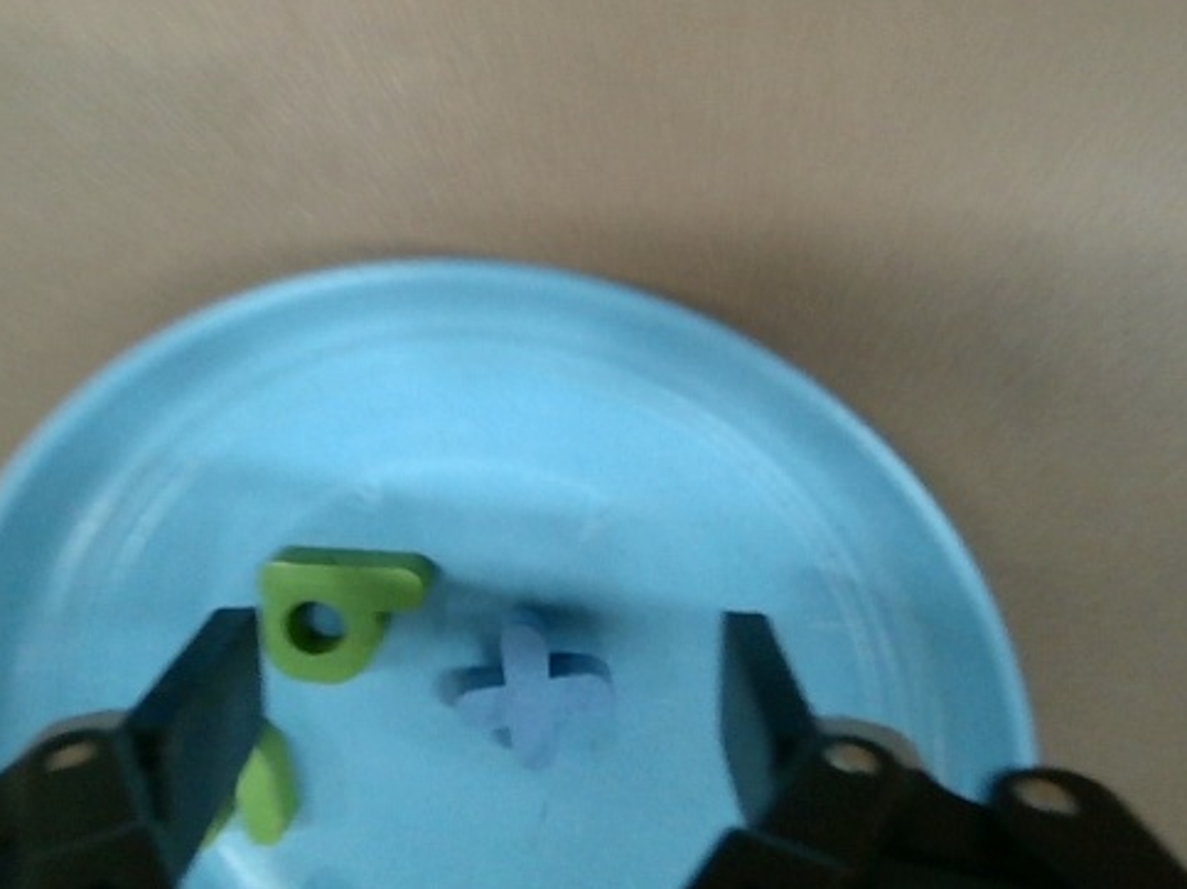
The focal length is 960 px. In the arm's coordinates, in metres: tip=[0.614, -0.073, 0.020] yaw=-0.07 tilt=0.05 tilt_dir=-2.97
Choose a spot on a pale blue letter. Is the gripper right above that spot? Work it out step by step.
Pale blue letter: pixel (534, 686)
Spot straight below the gripper: (497, 642)
Offset right in the picture ≈ 0.008 m
Offset up in the picture ≈ -0.008 m
Picture right, in the arm's axes = (cos(yaw), sin(yaw)) = (cos(-0.07), sin(-0.07)) = (0.998, -0.070)
Picture up, in the arm's axes = (-sin(yaw), cos(yaw)) = (0.070, 0.998)
Move = offset right × picture right + offset up × picture up = 0.008 × (0.998, -0.070) + (-0.008) × (0.070, 0.998) = (0.007, -0.009) m
Target = tip + move = (0.614, -0.073) + (0.007, -0.009) = (0.621, -0.082) m
Distance to move = √(0.007² + (-0.009)²) = 0.011 m
Lined up (within 0.02 m)? 0.011 < 0.02, so yes
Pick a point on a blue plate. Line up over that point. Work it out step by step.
Blue plate: pixel (492, 433)
Spot straight below the gripper: (497, 642)
Offset right in the picture ≈ 0.000 m
Offset up in the picture ≈ 0.039 m
Picture right, in the arm's axes = (cos(yaw), sin(yaw)) = (cos(-0.07), sin(-0.07)) = (0.998, -0.070)
Picture up, in the arm's axes = (-sin(yaw), cos(yaw)) = (0.070, 0.998)
Move = offset right × picture right + offset up × picture up = 0.000 × (0.998, -0.070) + 0.039 × (0.070, 0.998) = (0.003, 0.039) m
Target = tip + move = (0.614, -0.073) + (0.003, 0.039) = (0.617, -0.034) m
Distance to move = √(0.003² + 0.039²) = 0.039 m
Lined up before moving (within 0.02 m)? 0.039 ≥ 0.02, so no
